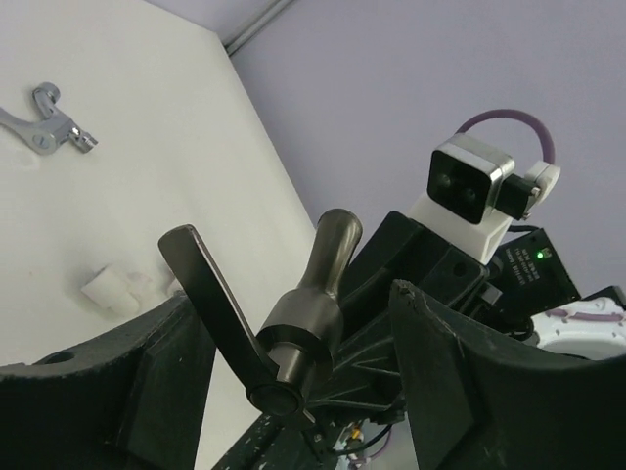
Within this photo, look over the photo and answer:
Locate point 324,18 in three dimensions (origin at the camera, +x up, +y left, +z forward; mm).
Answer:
(475, -22, 829)

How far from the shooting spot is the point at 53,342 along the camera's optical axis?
1.099 ft

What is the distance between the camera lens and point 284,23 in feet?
2.843

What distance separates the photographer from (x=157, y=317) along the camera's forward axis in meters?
0.099

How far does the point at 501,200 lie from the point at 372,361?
0.115 meters

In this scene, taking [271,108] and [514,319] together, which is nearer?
[514,319]

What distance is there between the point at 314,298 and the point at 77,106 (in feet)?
1.539

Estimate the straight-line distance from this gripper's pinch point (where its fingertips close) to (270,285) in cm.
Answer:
49.1

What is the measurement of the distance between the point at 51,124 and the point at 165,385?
0.424 meters

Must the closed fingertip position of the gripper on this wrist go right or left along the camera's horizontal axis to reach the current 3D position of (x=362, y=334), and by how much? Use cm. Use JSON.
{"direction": "right", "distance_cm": 2.8}

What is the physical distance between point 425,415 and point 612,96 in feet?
2.608

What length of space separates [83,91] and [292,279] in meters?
0.422

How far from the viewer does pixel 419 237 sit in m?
0.233

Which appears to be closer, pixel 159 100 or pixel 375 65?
pixel 159 100

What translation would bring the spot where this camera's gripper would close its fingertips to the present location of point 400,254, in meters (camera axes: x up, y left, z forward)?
(0.008, -0.055, 0.078)

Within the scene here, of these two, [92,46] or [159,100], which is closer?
[92,46]

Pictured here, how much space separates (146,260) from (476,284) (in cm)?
37.7

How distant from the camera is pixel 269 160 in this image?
32.12 inches

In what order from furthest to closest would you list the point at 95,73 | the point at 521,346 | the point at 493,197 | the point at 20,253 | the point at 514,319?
1. the point at 95,73
2. the point at 20,253
3. the point at 514,319
4. the point at 493,197
5. the point at 521,346

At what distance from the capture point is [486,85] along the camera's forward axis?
730 millimetres

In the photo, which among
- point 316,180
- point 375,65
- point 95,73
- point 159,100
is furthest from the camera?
point 316,180

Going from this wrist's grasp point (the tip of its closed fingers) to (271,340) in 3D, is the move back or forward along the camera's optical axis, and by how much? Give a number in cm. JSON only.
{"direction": "back", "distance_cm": 1.8}

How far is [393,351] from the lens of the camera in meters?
0.206

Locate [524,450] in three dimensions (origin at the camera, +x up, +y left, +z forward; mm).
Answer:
(-34, -33, 60)

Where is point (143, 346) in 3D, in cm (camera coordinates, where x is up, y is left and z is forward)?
(-2.3, 3.6, 8.1)

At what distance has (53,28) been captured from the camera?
48.4 centimetres

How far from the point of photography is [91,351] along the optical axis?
0.077 m
